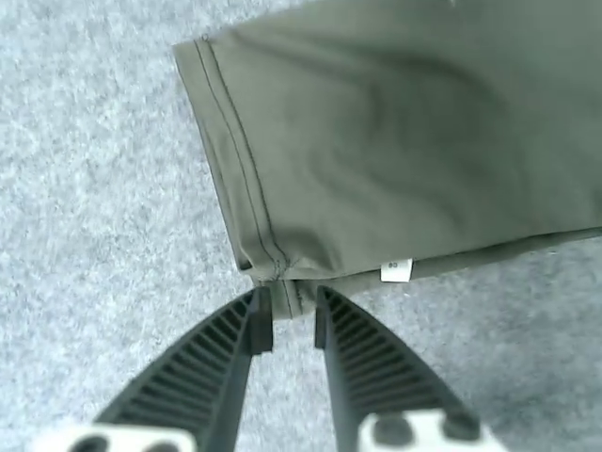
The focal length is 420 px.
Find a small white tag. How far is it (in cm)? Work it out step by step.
Position in the image: (396, 270)
Opposite edges: (380, 270), (411, 270)
Size in pixels = 411 − 380 = 31 px
True size ≈ 1.7 cm
Depth = focal length × true size ÷ size in pixels = 420 × 1.7 ÷ 31 = 23.0 cm
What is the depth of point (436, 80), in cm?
22.4
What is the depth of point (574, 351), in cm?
22.7
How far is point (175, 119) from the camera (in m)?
0.244
